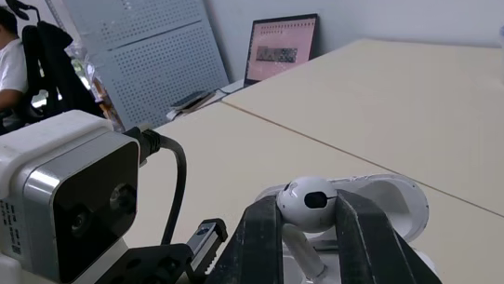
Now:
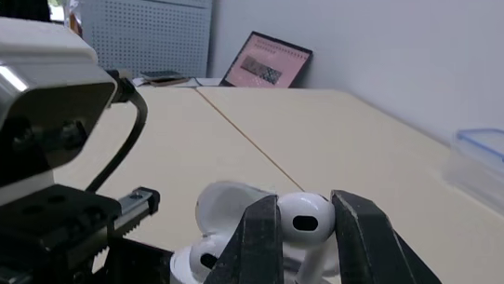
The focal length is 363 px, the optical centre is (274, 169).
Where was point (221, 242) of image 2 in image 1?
hidden
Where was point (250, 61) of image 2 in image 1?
[263, 50]
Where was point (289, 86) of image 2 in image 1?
[309, 58]
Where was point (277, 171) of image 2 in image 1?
[327, 149]
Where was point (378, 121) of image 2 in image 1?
[411, 54]
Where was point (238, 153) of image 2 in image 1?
[283, 146]
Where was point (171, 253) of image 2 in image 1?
out of view
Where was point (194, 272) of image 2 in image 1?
out of view
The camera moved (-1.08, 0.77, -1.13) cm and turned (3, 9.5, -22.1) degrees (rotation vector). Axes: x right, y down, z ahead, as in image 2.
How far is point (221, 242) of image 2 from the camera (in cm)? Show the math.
In image 1: hidden, so can't triangulate
Depth ≈ 11.2 cm
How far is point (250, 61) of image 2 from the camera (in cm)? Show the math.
In image 1: (263, 50)
Lens distortion: small
With the camera's turn undone = (263, 50) rotated by (-3, -9.5, 22.1) degrees = (246, 63)
Disparity in x = 246 - 250 = -4 px, too small to triangulate
Depth ≈ 111.0 cm
